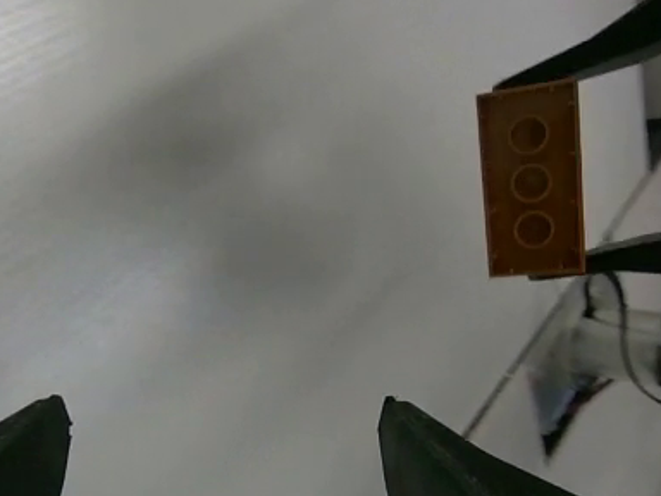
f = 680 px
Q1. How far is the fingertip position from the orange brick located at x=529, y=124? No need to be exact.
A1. roughly 6 inches

